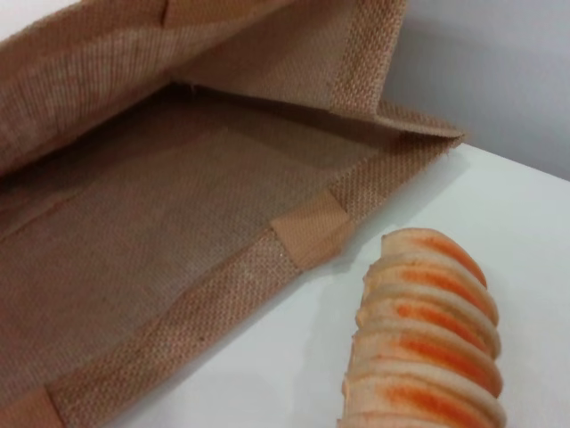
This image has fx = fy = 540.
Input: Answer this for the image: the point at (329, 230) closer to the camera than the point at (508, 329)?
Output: No
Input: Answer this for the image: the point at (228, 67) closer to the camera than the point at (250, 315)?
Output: No
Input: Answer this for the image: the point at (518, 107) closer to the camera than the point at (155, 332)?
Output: No
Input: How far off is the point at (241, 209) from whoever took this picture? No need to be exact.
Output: About 27 centimetres
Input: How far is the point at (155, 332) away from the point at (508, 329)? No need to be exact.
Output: About 14 centimetres
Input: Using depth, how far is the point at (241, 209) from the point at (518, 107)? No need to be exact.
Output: About 18 centimetres
